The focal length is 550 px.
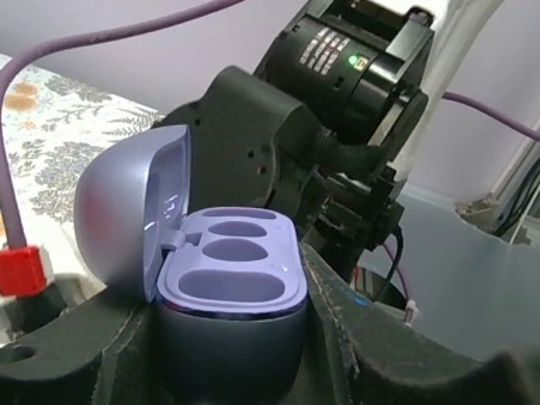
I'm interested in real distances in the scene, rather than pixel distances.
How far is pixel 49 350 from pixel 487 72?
0.749 meters

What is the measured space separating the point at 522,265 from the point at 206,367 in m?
0.740

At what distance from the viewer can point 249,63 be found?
2.493 feet

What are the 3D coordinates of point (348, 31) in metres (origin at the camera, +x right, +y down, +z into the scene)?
(0.040, -0.087, 0.281)

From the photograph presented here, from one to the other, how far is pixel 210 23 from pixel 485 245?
0.477 meters

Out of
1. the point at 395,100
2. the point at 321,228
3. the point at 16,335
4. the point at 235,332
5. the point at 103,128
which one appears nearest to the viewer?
the point at 235,332

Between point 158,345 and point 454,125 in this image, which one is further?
point 454,125

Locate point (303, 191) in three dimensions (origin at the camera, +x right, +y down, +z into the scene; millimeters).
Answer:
(15, -5, 261)

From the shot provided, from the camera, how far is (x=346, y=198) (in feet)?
1.554

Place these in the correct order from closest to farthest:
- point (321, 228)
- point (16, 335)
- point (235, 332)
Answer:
point (235, 332) < point (16, 335) < point (321, 228)

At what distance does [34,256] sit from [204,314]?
15.1cm

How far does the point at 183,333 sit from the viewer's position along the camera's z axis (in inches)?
3.55

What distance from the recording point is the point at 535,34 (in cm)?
69.6

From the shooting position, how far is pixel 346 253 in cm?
52.0

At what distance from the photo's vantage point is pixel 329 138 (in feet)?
0.836

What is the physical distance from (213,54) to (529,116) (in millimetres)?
436

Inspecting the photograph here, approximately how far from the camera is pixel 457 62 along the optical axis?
445 millimetres

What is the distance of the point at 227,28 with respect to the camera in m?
0.740

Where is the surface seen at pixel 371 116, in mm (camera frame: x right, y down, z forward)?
(49, -42, 270)

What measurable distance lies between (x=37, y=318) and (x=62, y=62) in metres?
0.663

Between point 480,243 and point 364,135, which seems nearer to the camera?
point 364,135

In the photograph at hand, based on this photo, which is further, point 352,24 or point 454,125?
point 454,125

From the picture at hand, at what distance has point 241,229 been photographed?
4.97 inches
